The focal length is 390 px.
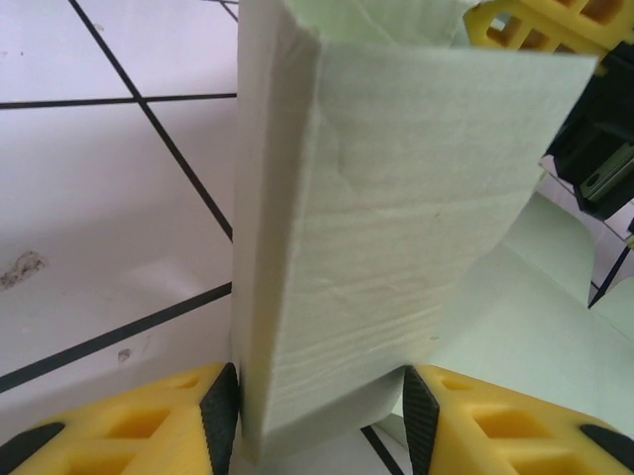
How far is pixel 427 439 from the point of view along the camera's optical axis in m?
0.076

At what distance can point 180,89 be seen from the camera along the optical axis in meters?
0.190

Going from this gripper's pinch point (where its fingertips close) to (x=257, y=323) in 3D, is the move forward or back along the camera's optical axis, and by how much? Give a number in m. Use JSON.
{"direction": "back", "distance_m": 0.024}

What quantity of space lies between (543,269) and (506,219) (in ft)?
0.580

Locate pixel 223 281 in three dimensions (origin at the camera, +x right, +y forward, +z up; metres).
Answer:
(-0.032, 0.135, -0.014)

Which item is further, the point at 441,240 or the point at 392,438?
the point at 392,438

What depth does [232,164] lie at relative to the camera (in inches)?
6.81

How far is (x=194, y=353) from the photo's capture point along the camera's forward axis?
11.6cm

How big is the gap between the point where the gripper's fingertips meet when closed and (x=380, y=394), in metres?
0.022

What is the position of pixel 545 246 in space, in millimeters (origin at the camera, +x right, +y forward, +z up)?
(143, 242, -4)

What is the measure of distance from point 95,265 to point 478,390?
0.110 m

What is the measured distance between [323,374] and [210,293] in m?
0.059

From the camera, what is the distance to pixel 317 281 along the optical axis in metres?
0.065

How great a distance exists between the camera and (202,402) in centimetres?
7.1

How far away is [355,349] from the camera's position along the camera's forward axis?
8.3 centimetres

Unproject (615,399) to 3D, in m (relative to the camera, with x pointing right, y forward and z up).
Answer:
(0.139, 0.180, -0.074)

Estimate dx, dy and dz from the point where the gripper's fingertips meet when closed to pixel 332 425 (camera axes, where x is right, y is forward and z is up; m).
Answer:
(0.003, 0.013, -0.016)

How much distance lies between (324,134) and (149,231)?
0.105 m

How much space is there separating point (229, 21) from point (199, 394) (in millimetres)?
253

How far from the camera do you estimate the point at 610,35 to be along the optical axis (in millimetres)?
127

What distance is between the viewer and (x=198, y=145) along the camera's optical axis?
6.73 inches

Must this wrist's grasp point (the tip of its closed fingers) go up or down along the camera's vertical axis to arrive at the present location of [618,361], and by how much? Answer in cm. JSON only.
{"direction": "down", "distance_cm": 2.8}

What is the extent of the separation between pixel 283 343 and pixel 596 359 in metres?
0.193

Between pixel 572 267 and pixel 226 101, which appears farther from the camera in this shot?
pixel 572 267

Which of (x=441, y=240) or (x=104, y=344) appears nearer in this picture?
(x=441, y=240)

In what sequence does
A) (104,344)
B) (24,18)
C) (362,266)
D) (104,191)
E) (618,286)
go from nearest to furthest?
(362,266), (104,344), (104,191), (24,18), (618,286)

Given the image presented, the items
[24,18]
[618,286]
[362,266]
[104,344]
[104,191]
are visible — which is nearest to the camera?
[362,266]
